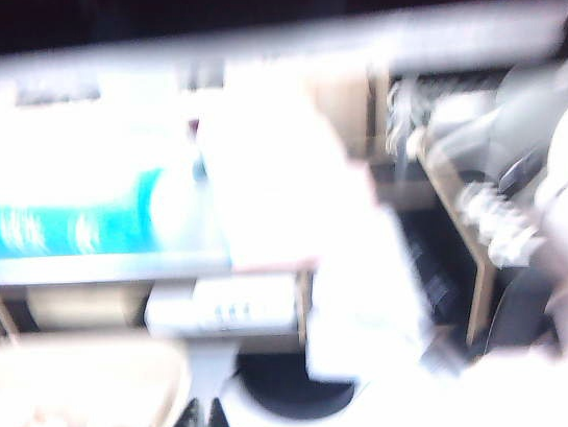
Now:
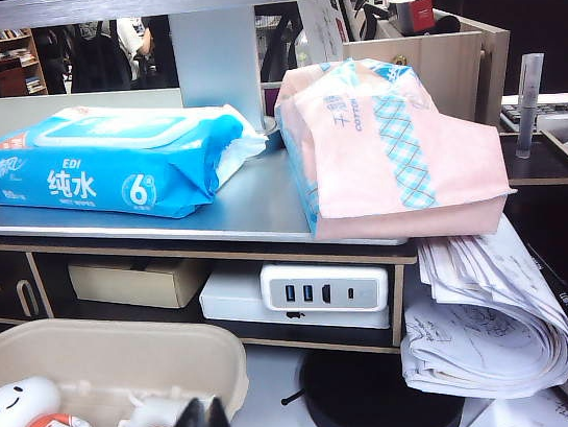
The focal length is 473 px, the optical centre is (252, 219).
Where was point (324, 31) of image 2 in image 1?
hidden
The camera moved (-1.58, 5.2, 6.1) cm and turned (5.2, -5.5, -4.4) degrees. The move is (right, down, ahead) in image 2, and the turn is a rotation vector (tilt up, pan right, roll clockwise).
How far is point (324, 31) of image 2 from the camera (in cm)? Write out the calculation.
Same point in image 1: hidden, so can't triangulate
Estimated depth ≈ 53.1 cm
